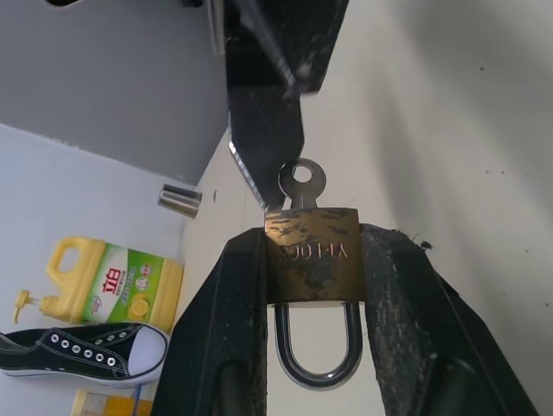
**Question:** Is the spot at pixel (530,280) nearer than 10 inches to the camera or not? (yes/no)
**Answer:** yes

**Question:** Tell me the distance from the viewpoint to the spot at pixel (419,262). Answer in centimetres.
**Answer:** 7.2 centimetres.

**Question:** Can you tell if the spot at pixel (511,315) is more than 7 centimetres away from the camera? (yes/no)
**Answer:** yes

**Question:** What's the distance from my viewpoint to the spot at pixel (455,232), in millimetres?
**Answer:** 164 millimetres or so.

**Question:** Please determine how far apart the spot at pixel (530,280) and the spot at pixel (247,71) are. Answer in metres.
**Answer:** approx 0.118 metres

